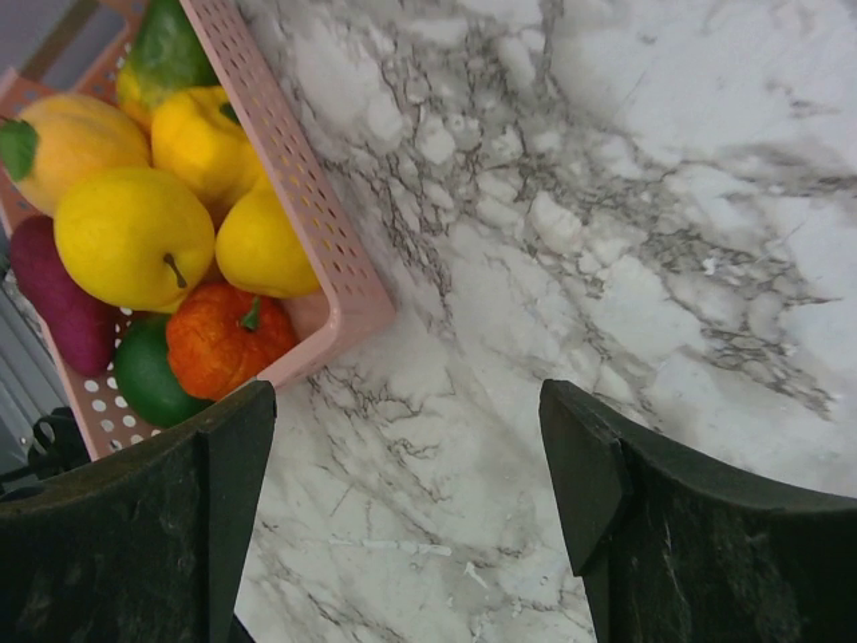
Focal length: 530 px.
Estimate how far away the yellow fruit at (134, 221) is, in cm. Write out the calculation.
Physical span: about 7.6 cm
Endpoints: (134, 169), (134, 308)
Apparent span = 308 - 169 = 139 px
Distance = focal length * physical span / apparent span = 530 * 7.6 / 139 = 29.0 cm
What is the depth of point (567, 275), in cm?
30.0
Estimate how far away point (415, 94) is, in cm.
33.6
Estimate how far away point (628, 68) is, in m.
0.29
